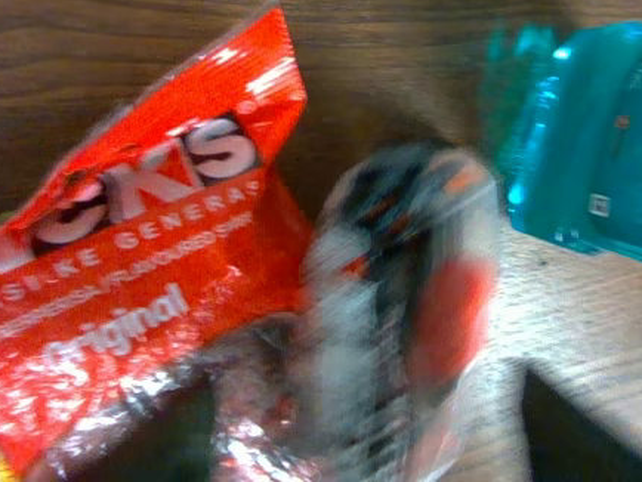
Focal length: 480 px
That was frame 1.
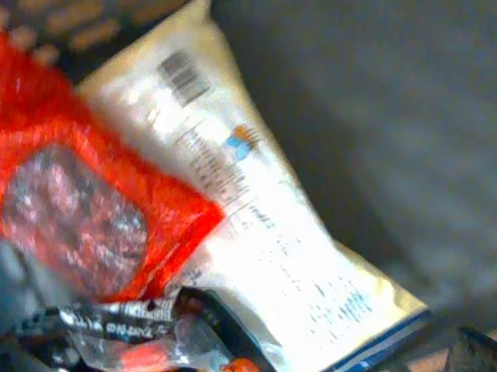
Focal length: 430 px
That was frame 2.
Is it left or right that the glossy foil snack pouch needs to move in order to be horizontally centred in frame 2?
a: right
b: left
a

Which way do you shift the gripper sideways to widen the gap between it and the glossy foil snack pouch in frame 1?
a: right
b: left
a

